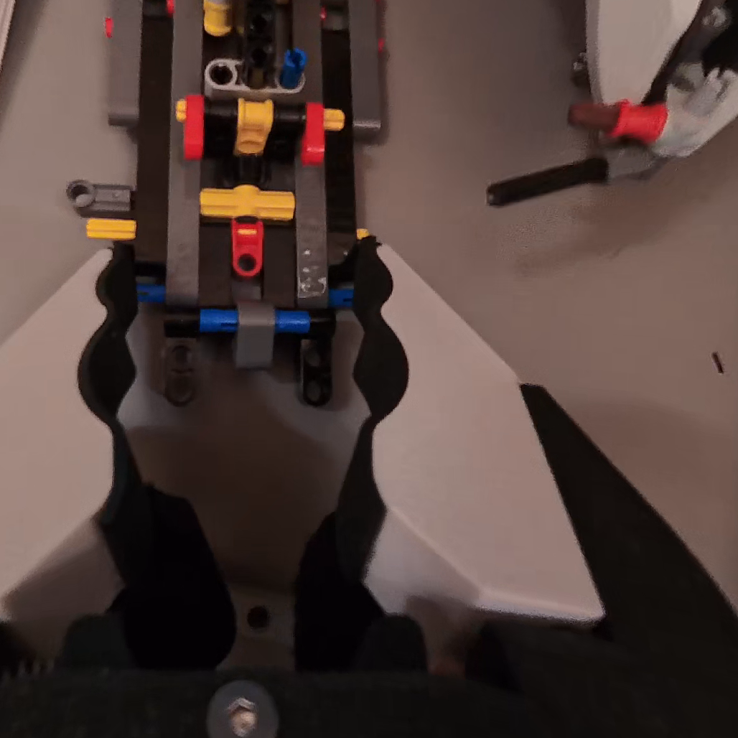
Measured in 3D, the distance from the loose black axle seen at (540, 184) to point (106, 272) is 3.5 inches.
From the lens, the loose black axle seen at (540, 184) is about 4.9 inches away.
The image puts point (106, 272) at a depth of 4.2 inches.
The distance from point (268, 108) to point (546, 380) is 3.9 inches.
